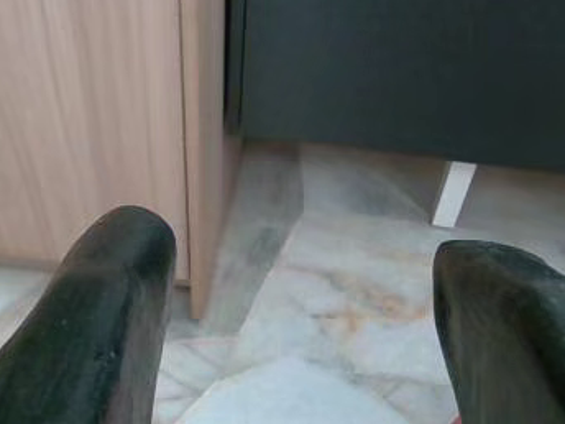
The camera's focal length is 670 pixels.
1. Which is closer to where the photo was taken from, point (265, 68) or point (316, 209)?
point (265, 68)
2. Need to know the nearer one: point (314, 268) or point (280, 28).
point (280, 28)
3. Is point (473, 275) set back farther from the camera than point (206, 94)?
no
